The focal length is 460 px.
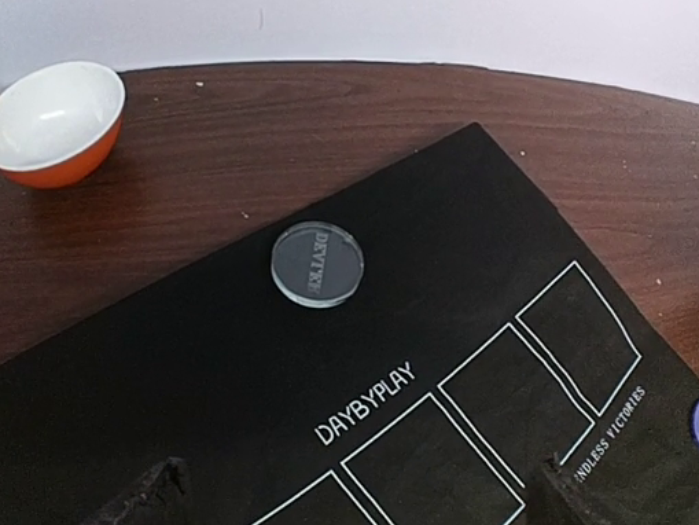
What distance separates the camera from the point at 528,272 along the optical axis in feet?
1.060

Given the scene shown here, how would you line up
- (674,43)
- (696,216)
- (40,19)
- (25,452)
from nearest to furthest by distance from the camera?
(25,452) → (40,19) → (696,216) → (674,43)

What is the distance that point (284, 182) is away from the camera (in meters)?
0.340

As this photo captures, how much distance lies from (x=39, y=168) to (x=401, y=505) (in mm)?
299

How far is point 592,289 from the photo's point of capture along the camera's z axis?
1.064 ft

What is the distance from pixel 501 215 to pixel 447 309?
0.096 meters

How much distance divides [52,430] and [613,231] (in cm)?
46.2

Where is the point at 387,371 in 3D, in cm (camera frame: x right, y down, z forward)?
(2.3, 6.6, 27.3)

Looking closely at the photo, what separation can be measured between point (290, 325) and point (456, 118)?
26.2cm

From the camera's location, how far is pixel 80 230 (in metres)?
0.288

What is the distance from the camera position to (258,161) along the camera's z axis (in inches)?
13.60

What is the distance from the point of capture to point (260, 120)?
1.212ft

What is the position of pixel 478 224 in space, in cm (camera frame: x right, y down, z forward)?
(9.6, -2.8, 33.4)

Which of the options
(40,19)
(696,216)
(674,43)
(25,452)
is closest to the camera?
(25,452)

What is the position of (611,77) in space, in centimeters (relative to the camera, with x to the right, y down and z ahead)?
(35.4, -24.8, 52.0)

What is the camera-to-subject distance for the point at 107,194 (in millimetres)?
307

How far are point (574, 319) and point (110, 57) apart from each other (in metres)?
0.473

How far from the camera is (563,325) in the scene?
307 millimetres

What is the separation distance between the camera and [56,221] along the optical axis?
0.288m

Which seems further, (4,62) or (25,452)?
(4,62)

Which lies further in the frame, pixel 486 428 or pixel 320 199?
pixel 320 199

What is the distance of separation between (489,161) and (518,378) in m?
0.178

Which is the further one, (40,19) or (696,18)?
(696,18)
